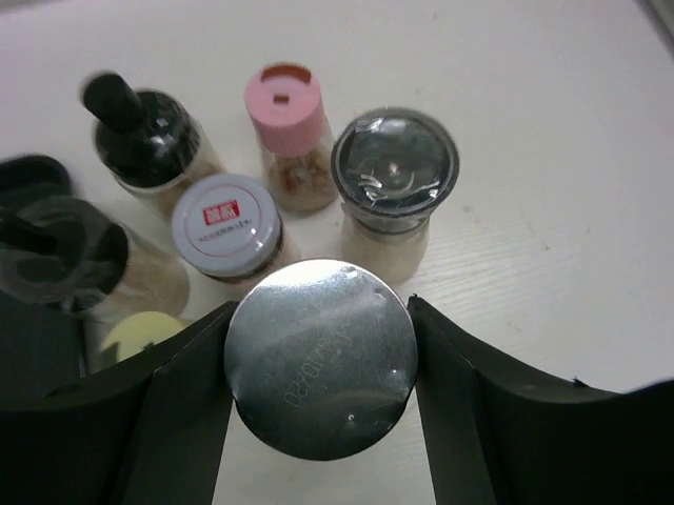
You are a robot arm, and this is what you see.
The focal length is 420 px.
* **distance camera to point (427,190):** 0.199 m.
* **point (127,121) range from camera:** 0.224 m.
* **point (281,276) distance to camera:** 0.123 m.
